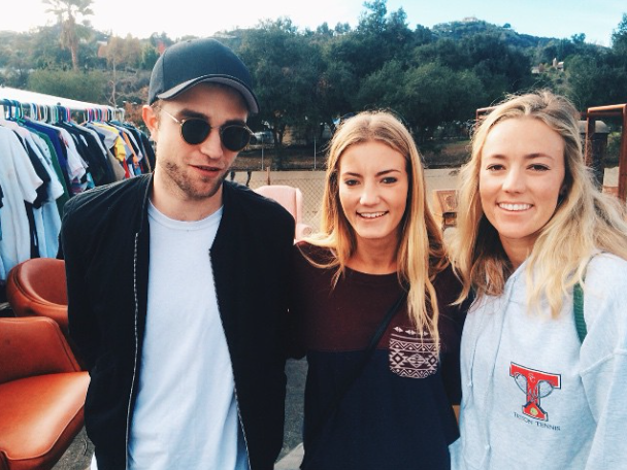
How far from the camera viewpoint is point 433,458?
165cm

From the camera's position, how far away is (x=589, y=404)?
1.33 metres

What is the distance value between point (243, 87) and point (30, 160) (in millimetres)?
3640

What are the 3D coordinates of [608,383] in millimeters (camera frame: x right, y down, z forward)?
(828, 418, 1260)

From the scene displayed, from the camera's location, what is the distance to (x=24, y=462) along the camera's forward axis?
2110 millimetres

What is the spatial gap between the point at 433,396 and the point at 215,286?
90cm

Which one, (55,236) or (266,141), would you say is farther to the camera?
(266,141)

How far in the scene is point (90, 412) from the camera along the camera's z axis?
64.1 inches

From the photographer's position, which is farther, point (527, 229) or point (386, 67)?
point (386, 67)

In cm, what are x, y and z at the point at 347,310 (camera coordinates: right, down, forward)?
(13, 30, 175)

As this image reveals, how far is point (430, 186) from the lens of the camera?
45.3 feet

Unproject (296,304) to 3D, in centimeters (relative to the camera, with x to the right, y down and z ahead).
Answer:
(-7, 29, 188)

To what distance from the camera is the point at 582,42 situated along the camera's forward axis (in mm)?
45343

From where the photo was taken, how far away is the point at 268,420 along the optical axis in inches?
66.4

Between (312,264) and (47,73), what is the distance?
32.7 metres

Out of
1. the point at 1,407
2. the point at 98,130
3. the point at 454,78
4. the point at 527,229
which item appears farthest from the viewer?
the point at 454,78

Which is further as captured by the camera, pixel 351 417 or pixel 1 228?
pixel 1 228

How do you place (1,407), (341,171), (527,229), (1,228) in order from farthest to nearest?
(1,228), (1,407), (341,171), (527,229)

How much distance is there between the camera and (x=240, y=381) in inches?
60.8

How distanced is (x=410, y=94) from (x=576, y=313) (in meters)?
20.9

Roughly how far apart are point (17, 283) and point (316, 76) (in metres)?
20.0

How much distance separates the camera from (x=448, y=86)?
2154 cm

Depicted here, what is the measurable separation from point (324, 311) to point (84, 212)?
0.97 meters
